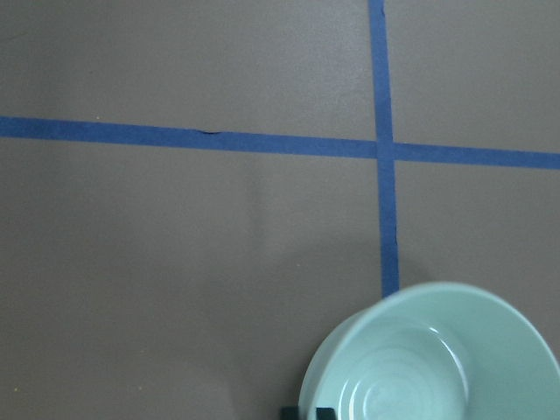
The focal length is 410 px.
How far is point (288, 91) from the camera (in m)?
0.217
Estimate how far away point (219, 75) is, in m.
0.211
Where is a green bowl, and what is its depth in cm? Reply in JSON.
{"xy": [442, 350], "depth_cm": 21.0}
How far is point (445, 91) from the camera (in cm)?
23.4
